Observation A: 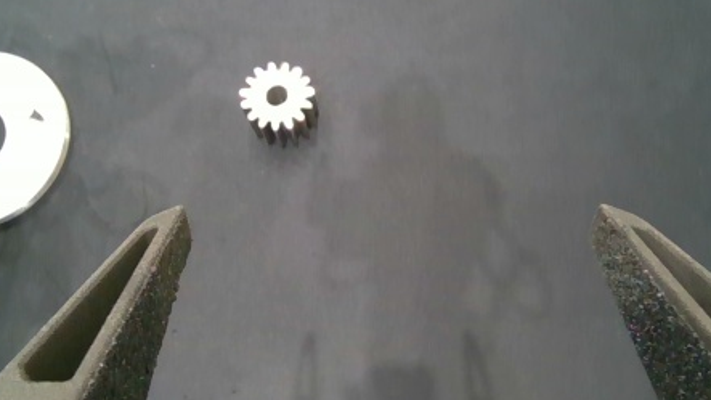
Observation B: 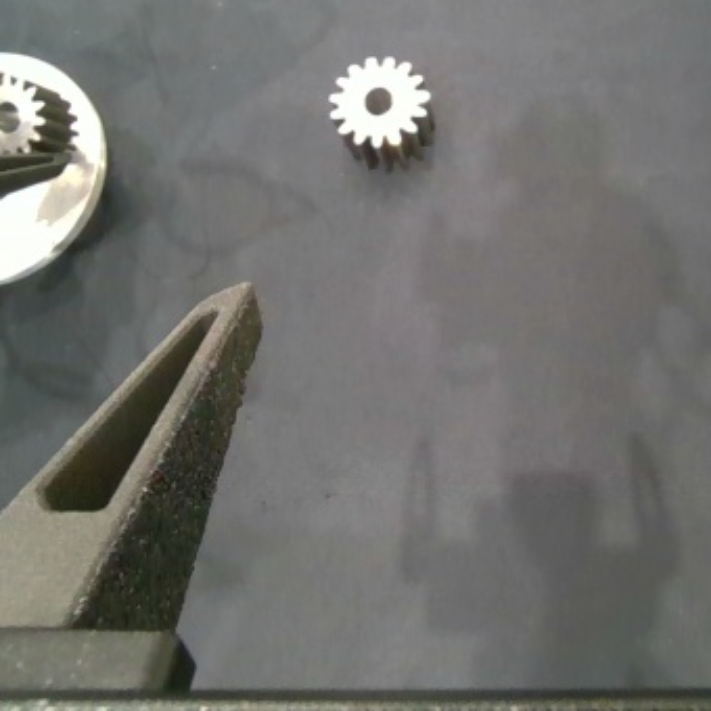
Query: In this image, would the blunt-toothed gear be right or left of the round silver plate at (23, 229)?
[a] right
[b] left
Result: [a] right
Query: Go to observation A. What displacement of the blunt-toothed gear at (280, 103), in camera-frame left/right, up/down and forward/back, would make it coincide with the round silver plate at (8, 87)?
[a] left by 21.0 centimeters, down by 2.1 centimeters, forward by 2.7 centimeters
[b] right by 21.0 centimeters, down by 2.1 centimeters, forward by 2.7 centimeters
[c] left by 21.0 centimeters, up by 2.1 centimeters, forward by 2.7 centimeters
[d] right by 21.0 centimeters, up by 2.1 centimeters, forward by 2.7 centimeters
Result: [c] left by 21.0 centimeters, up by 2.1 centimeters, forward by 2.7 centimeters
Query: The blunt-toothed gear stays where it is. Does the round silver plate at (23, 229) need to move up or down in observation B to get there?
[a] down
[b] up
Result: [b] up
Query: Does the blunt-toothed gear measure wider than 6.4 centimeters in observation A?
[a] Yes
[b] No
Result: [b] No
